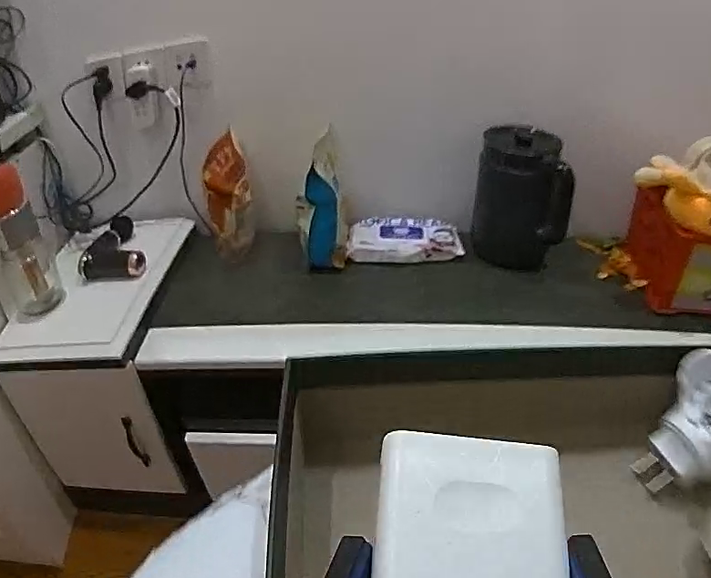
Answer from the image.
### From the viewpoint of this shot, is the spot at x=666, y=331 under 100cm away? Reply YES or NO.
YES

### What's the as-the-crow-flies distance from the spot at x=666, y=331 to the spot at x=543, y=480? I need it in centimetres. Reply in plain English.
It's about 84.0cm.

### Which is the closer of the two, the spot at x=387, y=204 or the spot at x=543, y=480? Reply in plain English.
It's the spot at x=543, y=480.

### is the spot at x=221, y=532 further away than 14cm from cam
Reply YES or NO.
YES

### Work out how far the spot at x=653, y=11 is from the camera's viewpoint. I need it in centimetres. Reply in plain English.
That's 78.8cm.

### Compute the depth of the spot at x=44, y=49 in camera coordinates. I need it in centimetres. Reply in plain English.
89.9cm or so.

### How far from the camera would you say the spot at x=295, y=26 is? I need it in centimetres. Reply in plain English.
The camera is 88.0cm from the spot at x=295, y=26.

